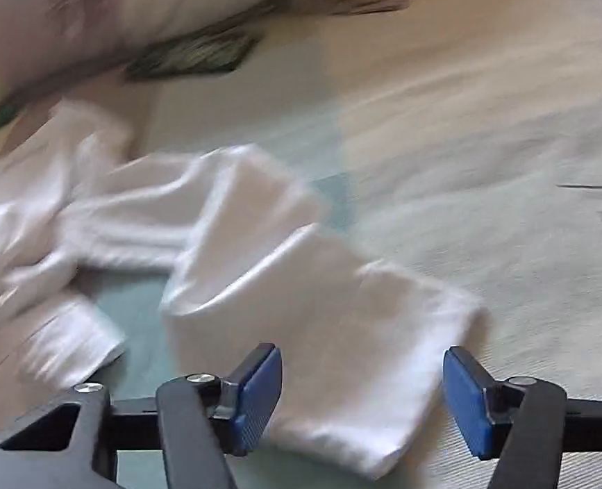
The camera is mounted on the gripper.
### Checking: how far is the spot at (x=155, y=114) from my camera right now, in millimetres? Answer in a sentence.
From the viewpoint of this photo, the spot at (x=155, y=114) is 486 millimeters away.

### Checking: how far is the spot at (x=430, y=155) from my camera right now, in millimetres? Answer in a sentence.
From the viewpoint of this photo, the spot at (x=430, y=155) is 311 millimeters away.

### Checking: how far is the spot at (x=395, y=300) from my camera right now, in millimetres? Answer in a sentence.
From the viewpoint of this photo, the spot at (x=395, y=300) is 203 millimeters away.

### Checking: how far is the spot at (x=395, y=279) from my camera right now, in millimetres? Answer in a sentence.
From the viewpoint of this photo, the spot at (x=395, y=279) is 207 millimeters away.

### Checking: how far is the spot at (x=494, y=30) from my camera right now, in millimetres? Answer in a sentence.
From the viewpoint of this photo, the spot at (x=494, y=30) is 403 millimeters away.

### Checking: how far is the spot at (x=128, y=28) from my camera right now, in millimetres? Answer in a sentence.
From the viewpoint of this photo, the spot at (x=128, y=28) is 570 millimeters away.

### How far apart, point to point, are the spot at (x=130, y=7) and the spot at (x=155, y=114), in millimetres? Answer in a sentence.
The vector from the spot at (x=130, y=7) to the spot at (x=155, y=114) has a length of 180 millimeters.

